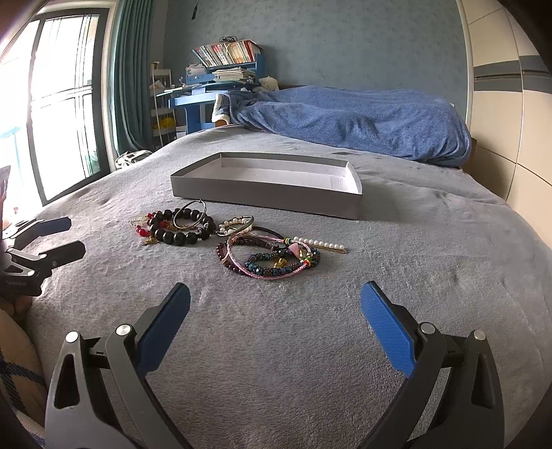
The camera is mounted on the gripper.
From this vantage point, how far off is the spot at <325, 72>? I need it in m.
about 1.402 m
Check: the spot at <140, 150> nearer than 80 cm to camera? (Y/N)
N
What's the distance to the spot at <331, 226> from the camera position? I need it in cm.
about 25.8 cm
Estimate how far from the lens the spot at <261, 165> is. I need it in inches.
about 17.8 in
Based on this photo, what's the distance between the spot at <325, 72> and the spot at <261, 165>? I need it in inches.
about 61.9 in
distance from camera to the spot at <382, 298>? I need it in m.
about 0.086 m
